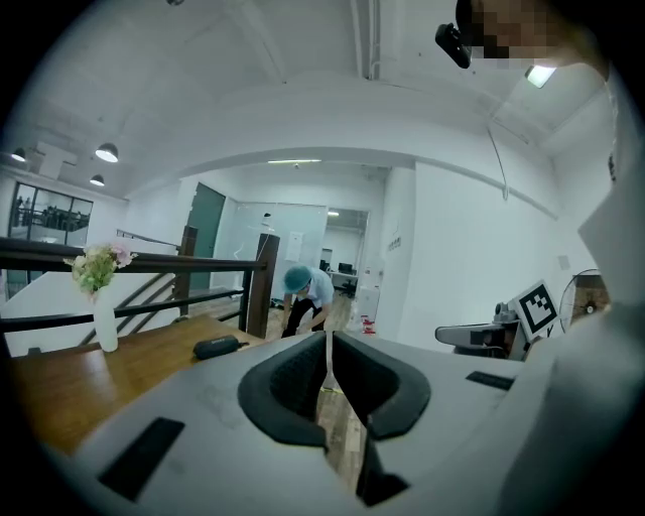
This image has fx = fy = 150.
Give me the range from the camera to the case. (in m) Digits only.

0.38

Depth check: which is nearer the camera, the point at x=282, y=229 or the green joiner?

not visible

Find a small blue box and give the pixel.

not found

